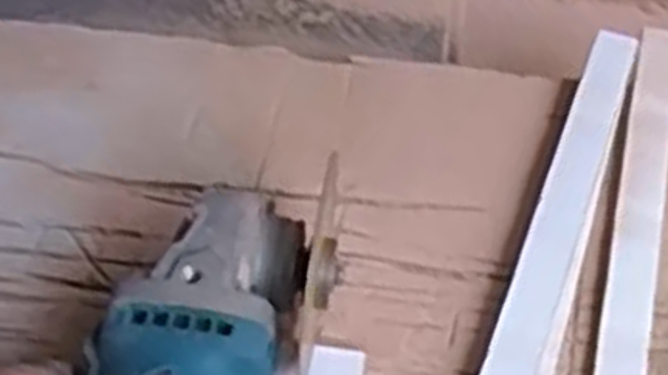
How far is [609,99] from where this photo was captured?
0.571 m

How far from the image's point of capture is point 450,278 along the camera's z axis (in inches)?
21.09

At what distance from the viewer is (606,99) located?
0.571 metres

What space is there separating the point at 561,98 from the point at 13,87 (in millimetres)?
281

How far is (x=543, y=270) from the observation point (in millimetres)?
522

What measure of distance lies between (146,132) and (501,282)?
19.4 cm

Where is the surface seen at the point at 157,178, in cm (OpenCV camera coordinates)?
(-8.6, -0.4, 57.0)

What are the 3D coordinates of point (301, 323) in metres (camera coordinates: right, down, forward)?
(-0.013, 0.055, 0.468)

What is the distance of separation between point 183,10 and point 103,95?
90mm

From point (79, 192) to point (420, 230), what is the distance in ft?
0.550

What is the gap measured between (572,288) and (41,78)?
29.1 cm

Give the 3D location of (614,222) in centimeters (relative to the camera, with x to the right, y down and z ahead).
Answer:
(13.3, 1.7, 54.1)

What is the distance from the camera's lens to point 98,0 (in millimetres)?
668

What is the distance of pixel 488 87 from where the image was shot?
595mm

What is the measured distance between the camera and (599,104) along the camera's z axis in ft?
1.868

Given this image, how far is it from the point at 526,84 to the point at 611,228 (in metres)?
0.095

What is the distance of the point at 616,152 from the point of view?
22.02 inches

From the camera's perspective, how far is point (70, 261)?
54.9cm
